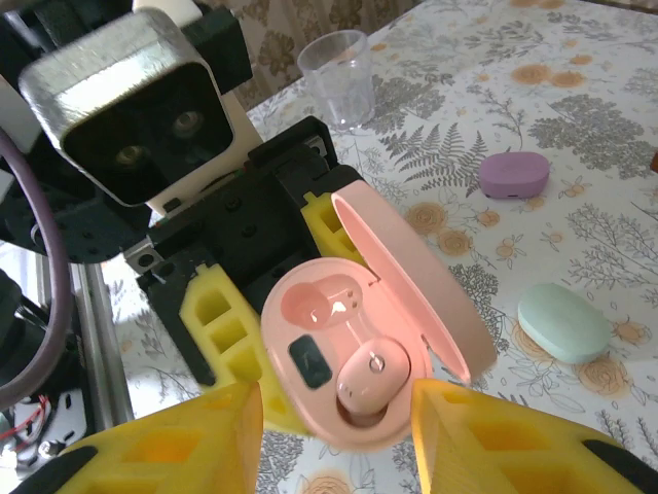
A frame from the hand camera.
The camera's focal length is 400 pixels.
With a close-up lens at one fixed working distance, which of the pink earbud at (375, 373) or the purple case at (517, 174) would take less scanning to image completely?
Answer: the pink earbud
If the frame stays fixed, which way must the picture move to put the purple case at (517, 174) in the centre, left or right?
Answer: left
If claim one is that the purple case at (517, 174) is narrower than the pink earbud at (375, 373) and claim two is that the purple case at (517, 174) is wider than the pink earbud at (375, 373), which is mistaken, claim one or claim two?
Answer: claim one
